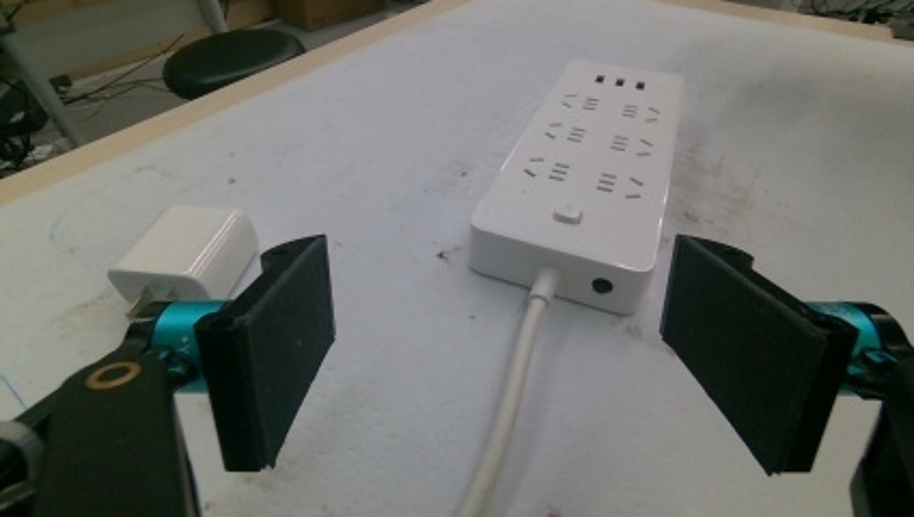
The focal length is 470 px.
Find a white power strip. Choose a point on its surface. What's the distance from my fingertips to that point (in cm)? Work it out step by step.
Where the fingertips would meet: at (497, 289), depth ≈ 11.4 cm
White power strip: at (583, 182), depth ≈ 24.4 cm
Forward = object depth - fingertip depth = 24.4 - 11.4 = 13.0 cm
Right of the fingertips ≈ 5.6 cm
Down from the fingertips ≈ -4.8 cm
Total distance = √(forward² + right² + down²) = √(13.0² + 5.6² + (-4.8)²) = 14.9 cm
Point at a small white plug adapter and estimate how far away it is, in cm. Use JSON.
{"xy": [186, 253], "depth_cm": 21.3}
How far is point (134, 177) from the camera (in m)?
0.306
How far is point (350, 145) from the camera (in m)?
0.330
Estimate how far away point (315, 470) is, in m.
0.170
